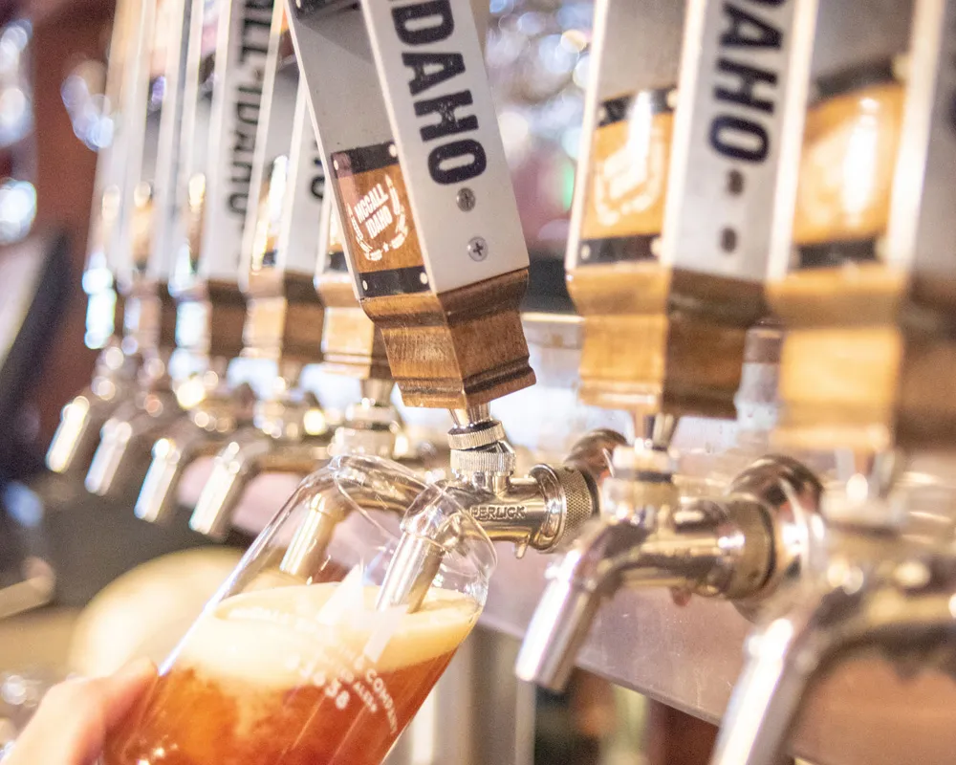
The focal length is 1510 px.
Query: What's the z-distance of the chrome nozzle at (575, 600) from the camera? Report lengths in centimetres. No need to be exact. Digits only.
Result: 52
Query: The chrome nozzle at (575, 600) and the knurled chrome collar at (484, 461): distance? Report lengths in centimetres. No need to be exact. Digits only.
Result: 11
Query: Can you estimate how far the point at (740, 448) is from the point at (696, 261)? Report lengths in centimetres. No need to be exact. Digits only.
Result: 17
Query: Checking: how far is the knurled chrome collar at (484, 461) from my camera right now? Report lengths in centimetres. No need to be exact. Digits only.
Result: 61
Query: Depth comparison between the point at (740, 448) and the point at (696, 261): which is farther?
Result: point at (740, 448)
